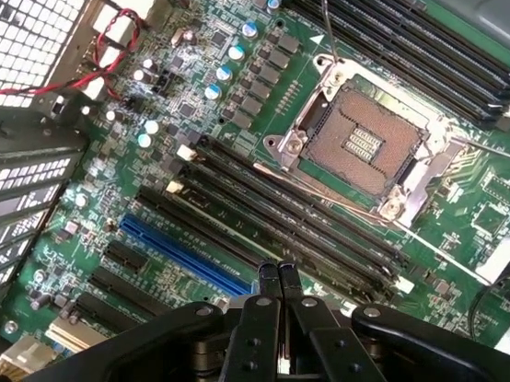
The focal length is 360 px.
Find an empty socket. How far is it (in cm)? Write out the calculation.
Pixel: (363, 145)
Edge pixels: (322, 118), (404, 168)
Size in the image = √((404 - 322)² + (168 - 118)²) = 96 px
Real size ≈ 5.7 cm
Distance = focal length · real size / size in the image = 360 · 5.7 / 96 = 21.4 cm
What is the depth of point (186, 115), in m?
0.218
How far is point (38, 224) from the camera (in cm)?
22.2
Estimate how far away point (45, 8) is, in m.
0.155
